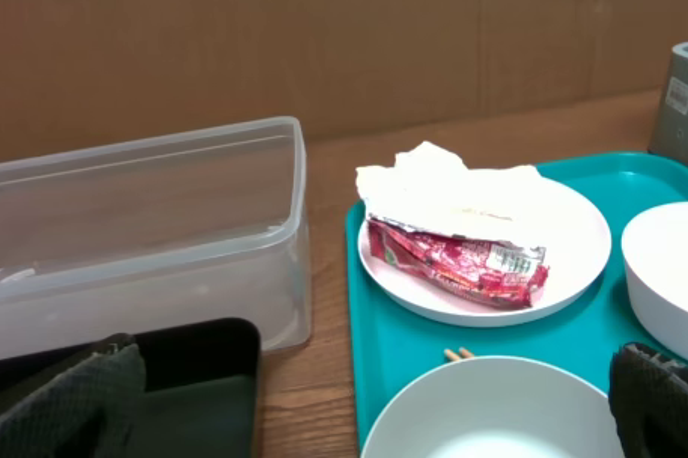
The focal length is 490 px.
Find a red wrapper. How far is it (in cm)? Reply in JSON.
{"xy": [487, 271], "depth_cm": 33.0}
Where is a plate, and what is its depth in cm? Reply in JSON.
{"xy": [574, 225], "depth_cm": 38.2}
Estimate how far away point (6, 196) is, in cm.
41.5
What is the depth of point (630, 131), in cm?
53.9
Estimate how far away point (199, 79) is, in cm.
58.0
